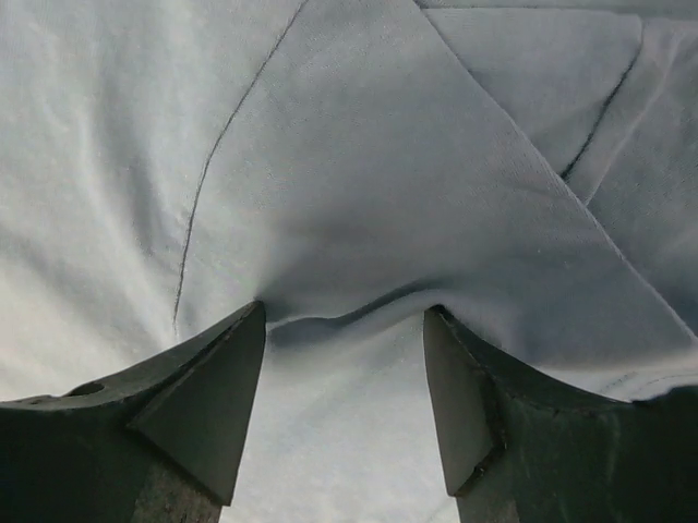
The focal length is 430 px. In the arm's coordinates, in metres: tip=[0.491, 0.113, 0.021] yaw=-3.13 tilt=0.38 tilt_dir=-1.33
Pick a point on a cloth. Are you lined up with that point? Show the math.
Cloth: pixel (352, 163)
Where the gripper would land: (342, 312)
Gap right in the picture: about 0.004 m
Gap up in the picture: about 0.053 m
Picture right, in the arm's axes = (cos(yaw), sin(yaw)) = (cos(-3.13), sin(-3.13)) = (-1.000, -0.012)
Picture up, in the arm's axes = (-sin(yaw), cos(yaw)) = (0.012, -1.000)
Move = gap right * picture right + gap up * picture up = 0.004 * (-1.000, -0.012) + 0.053 * (0.012, -1.000) = (-0.003, -0.053) m
Goal = tip + move = (0.491, 0.113) + (-0.003, -0.053) = (0.488, 0.060) m
Length of the move = sqrt((-0.003)^2 + (-0.053)^2) = 0.053 m
Lined up (within 0.02 m)? 0.053 >= 0.02, so no
